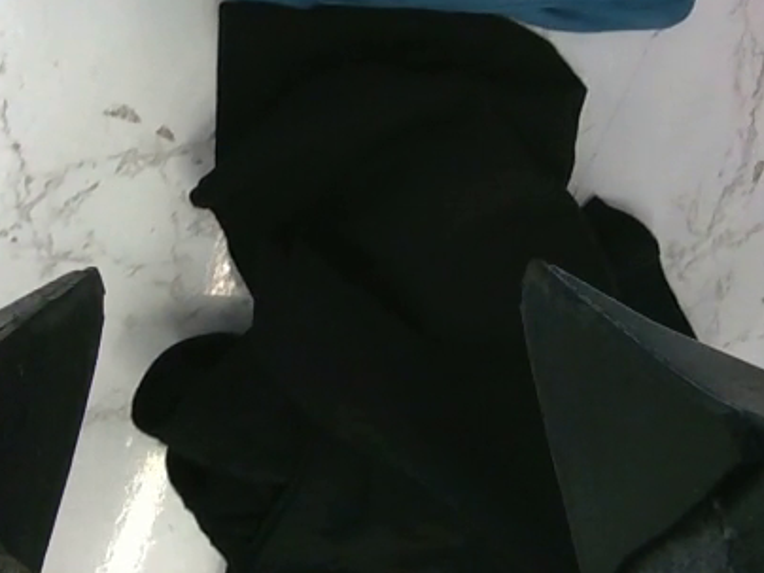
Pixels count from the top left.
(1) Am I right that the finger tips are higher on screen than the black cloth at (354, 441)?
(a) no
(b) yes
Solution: (b) yes
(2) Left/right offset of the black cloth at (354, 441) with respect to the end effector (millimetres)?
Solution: 18 mm to the right.
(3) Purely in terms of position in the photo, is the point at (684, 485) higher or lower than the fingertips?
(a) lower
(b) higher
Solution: (a) lower
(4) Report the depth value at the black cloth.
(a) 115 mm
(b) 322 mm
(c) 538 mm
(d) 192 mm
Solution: (b) 322 mm
